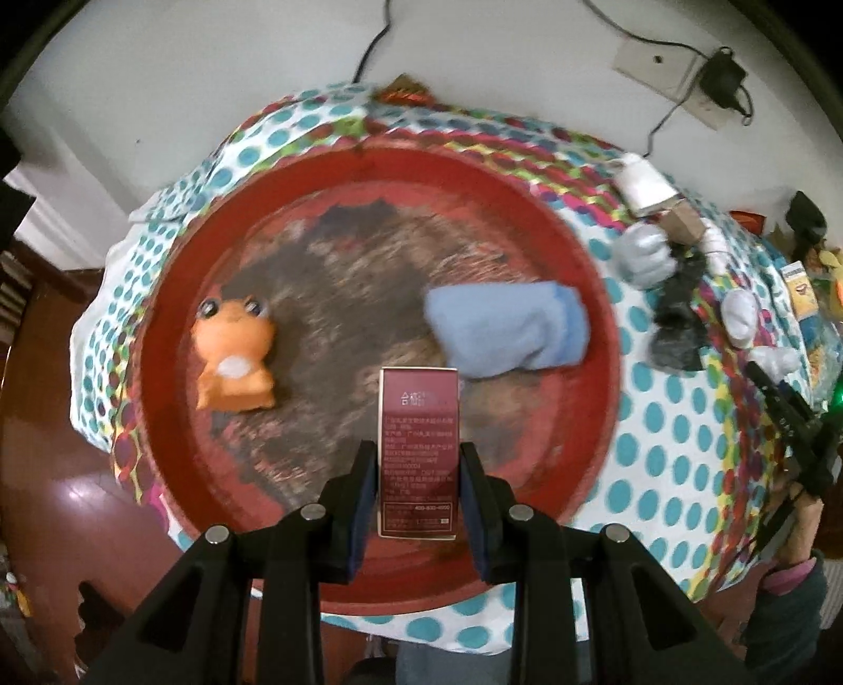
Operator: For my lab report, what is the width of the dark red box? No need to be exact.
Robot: about 0.03 meters
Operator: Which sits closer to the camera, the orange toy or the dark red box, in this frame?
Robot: the dark red box
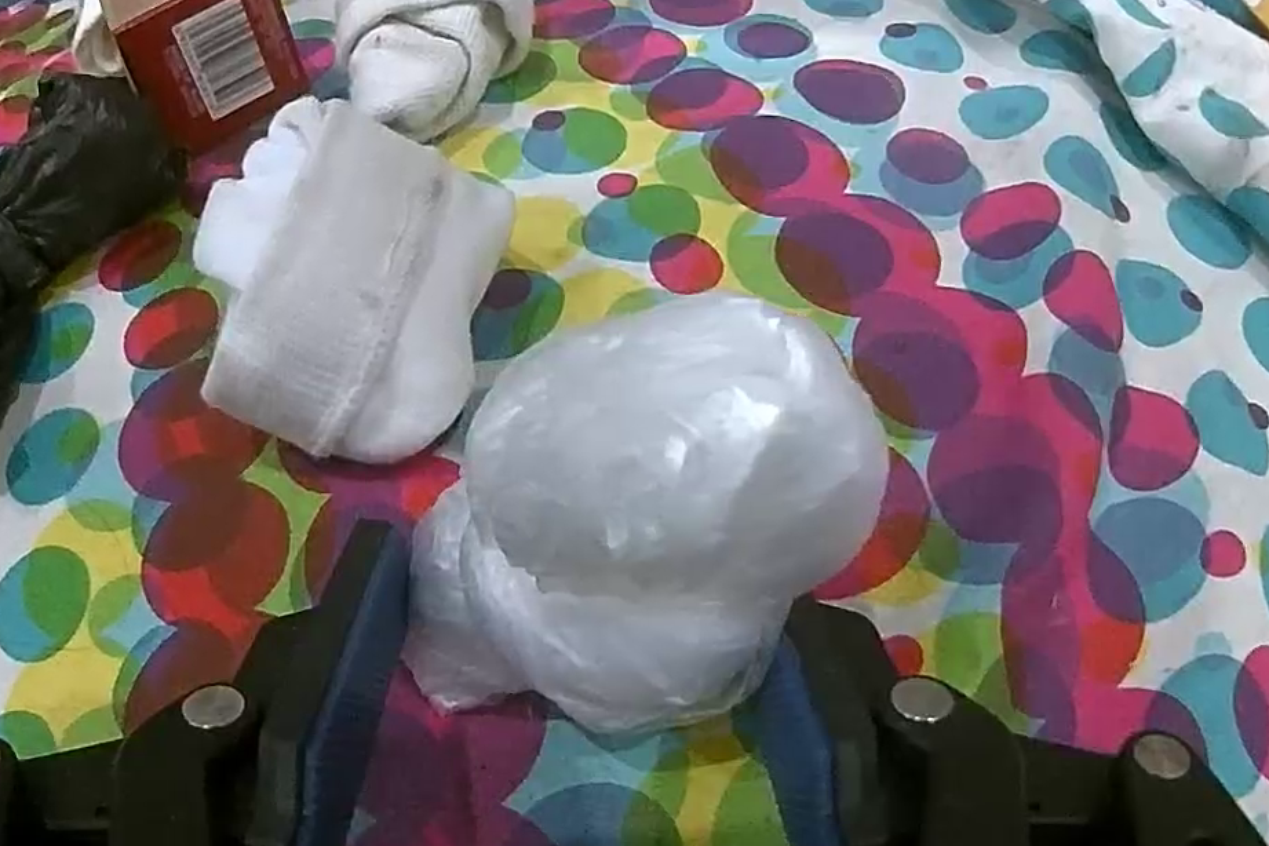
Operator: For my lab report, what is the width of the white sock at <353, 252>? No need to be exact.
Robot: about 0.05 meters
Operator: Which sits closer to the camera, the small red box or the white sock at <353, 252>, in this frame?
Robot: the white sock
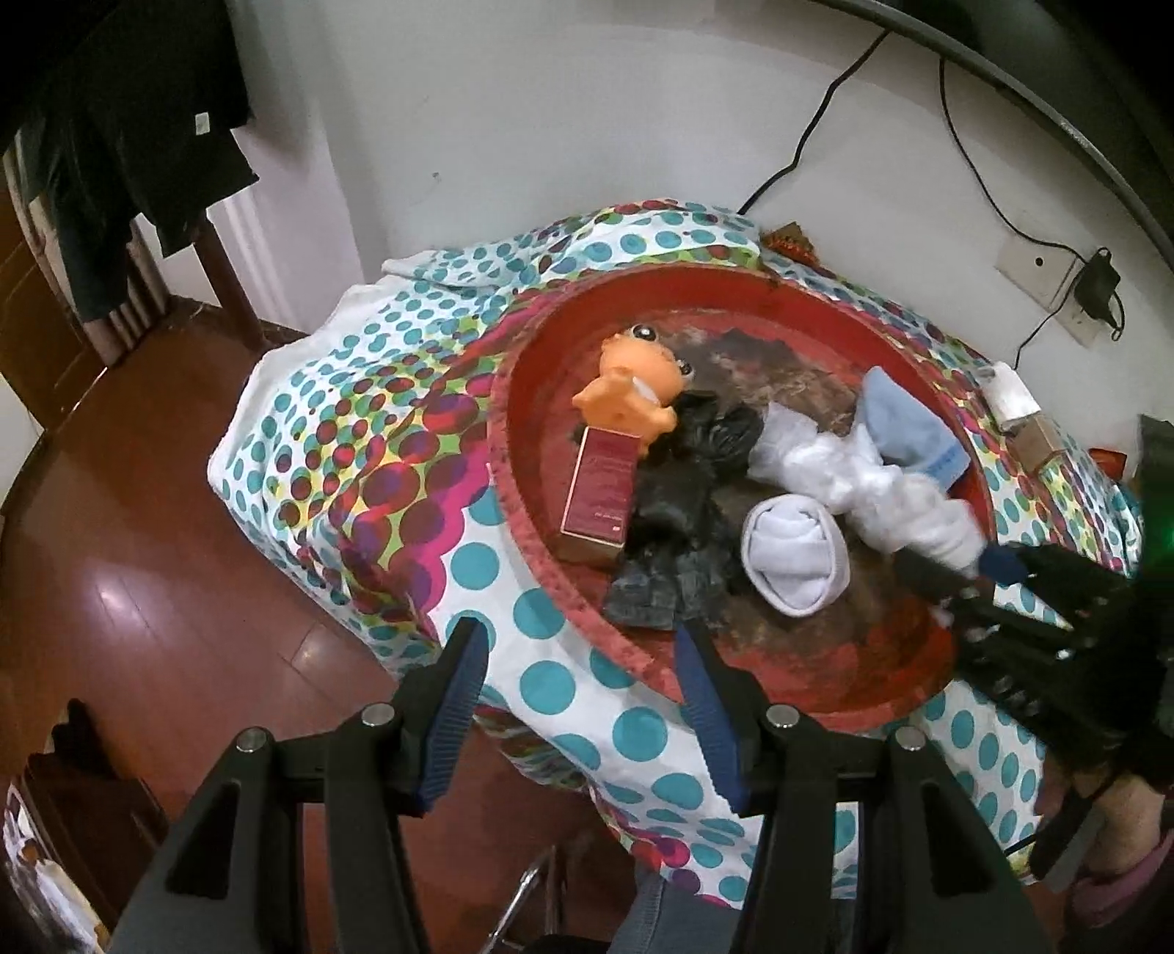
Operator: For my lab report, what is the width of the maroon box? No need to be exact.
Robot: about 0.03 meters
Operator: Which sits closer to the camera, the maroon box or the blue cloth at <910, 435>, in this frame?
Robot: the maroon box
